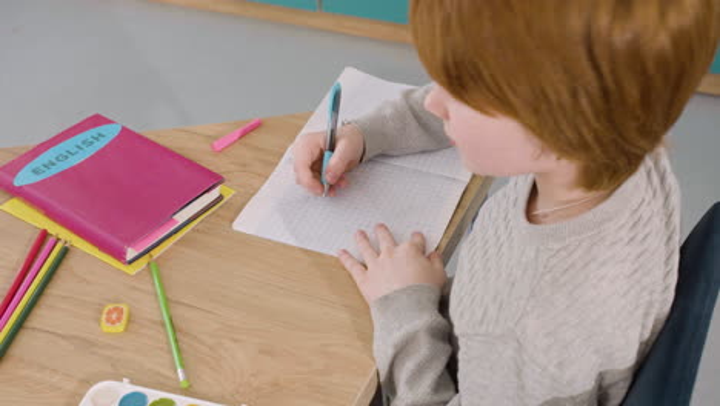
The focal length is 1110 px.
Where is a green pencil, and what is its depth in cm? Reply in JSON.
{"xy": [170, 325], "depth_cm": 102.8}
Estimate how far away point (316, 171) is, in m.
1.186
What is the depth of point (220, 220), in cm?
113.4
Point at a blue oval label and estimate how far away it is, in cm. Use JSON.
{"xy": [66, 154], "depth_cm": 116.0}
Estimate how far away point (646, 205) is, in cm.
93.9
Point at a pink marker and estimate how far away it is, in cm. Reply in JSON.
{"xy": [236, 136], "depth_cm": 121.9}
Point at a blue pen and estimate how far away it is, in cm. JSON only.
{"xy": [331, 131], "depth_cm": 117.3}
